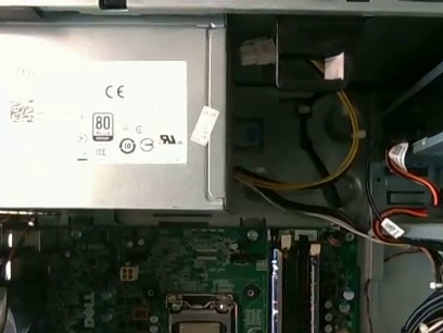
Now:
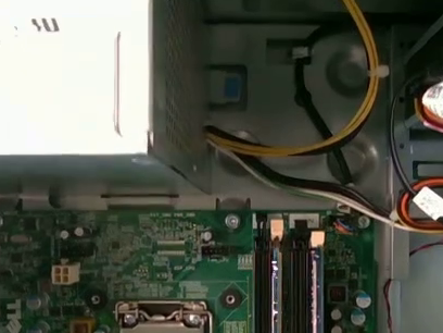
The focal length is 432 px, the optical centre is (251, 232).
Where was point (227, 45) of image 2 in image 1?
[249, 102]
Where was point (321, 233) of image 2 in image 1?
[318, 245]
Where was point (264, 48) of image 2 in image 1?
[277, 105]
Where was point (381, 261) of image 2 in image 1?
[363, 266]
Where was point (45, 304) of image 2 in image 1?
[113, 295]
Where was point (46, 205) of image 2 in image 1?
[112, 221]
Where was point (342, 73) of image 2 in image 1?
[335, 123]
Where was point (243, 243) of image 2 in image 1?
[261, 251]
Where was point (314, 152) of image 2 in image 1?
[314, 187]
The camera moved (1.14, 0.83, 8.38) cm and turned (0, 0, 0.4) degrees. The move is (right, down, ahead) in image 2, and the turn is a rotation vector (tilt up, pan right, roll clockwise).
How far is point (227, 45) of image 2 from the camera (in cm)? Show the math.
In image 1: (249, 102)
Lens distortion: small
Corrected for the turn = (249, 102) rotated by (0, 0, -0.4) degrees = (248, 102)
Disparity in y = 102 - 45 = 57 px
Pixels from centre = 102 - 232 = -130 px
Depth = (focal length * move down - pixels from centre * move ahead) / disparity = (432 * 0.83 - (-130) * 8.38) / 57 = (358.56 - (-1089.4)) / 57 = 1447.96 / 57 = 25.4 cm
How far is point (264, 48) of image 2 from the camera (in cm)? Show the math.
In image 1: (277, 105)
Lens distortion: small
Corrected for the turn = (277, 105) rotated by (0, 0, -0.4) degrees = (276, 105)
Disparity in y = 105 - 48 = 57 px
Pixels from centre = 105 - 232 = -127 px
Depth = (focal length * move down - pixels from centre * move ahead) / disparity = (432 * 0.83 - (-127) * 8.38) / 57 = (358.56 - (-1064.26)) / 57 = 1422.82 / 57 = 25.0 cm
